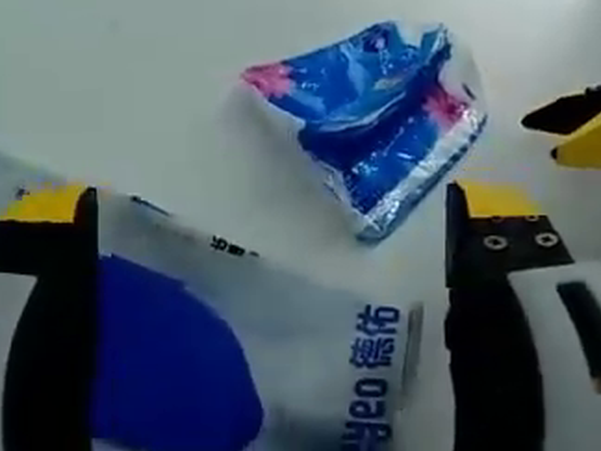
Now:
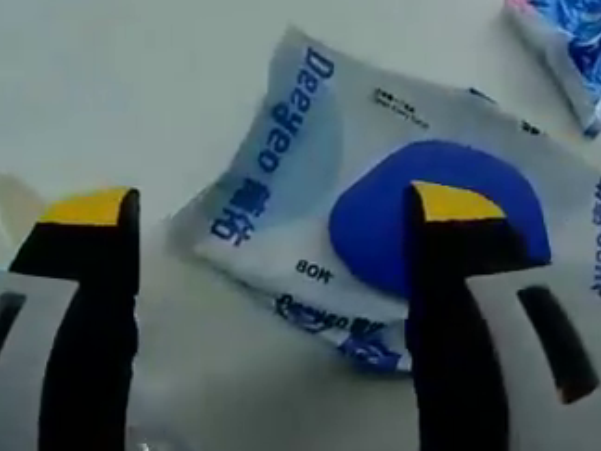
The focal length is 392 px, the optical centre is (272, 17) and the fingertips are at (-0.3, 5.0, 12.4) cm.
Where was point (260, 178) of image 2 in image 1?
out of view
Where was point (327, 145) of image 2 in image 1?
out of view
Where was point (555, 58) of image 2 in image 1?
[290, 150]
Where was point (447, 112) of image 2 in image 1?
[111, 222]
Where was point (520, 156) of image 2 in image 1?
[213, 283]
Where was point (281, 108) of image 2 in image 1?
out of view
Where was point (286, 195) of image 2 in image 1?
out of view
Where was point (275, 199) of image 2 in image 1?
out of view
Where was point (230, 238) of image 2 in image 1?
out of view
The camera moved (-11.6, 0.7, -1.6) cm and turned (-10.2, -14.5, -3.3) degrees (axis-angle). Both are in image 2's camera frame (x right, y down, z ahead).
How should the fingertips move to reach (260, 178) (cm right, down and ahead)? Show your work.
Same point in image 1: out of view, so can't triangulate
Estimated depth ≈ 14.3 cm
Right of the camera ≈ -0.4 cm
Down from the camera ≈ 6.2 cm
Offset = (right, down, depth) - fingertips = (-0.4, 6.2, 14.3) - (-0.3, 5.0, 12.4) = (-0.1, 1.2, 1.9) cm
Is that point where the fingertips would close? no
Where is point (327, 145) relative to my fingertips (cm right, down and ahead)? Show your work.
Same point in image 1: out of view, so can't triangulate
Estimated depth ≈ 15.6 cm
Right of the camera ≈ 2.3 cm
Down from the camera ≈ 5.3 cm
Offset = (right, down, depth) - fingertips = (2.3, 5.3, 15.6) - (-0.3, 5.0, 12.4) = (2.6, 0.3, 3.2) cm
Is that point where the fingertips would close? no
